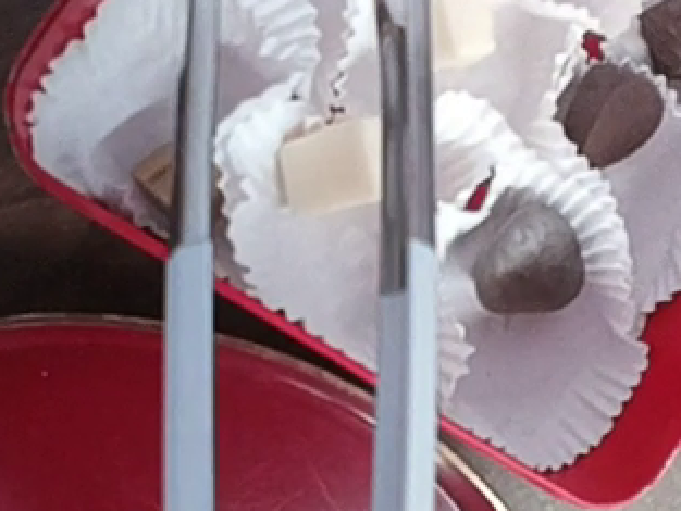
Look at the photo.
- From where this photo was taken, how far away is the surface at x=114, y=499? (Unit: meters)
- 0.202 meters or so.
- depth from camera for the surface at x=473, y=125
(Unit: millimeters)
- Somewhere near 192 millimeters.
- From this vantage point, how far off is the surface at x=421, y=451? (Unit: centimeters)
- 6.8 centimeters, roughly.
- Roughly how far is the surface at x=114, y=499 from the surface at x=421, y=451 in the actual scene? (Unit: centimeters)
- Approximately 16.2 centimeters.
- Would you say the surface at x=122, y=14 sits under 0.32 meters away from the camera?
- yes
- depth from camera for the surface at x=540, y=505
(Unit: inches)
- About 9.0 inches from the camera.
